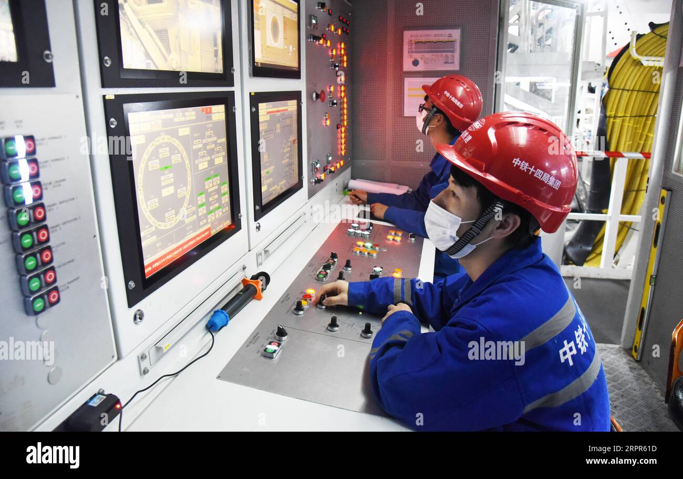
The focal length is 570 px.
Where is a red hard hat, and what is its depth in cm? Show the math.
Pixel: (519, 162)
Opposite edges: (464, 131), (573, 195)
Span in the image = sqrt((573 - 464)**2 + (195 - 131)**2) = 126 px
Real span ~ 24.0 cm
Depth = focal length * real span / span in the image = 570 * 24.0 / 126 = 108.6 cm
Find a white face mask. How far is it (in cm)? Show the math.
Pixel: (446, 230)
Opposite edges: (427, 207), (468, 253)
Span in the image = sqrt((468 - 427)**2 + (253 - 207)**2) = 62 px
Real span ~ 12.8 cm
Depth = focal length * real span / span in the image = 570 * 12.8 / 62 = 117.7 cm
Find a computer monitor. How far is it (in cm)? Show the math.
Pixel: (172, 182)
Opposite edges: (156, 288), (182, 95)
Span in the image = sqrt((182 - 156)**2 + (288 - 95)**2) = 195 px
Real span ~ 41.4 cm
Depth = focal length * real span / span in the image = 570 * 41.4 / 195 = 121.0 cm
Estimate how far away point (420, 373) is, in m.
1.05
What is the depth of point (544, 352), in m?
1.01
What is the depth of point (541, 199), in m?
1.08
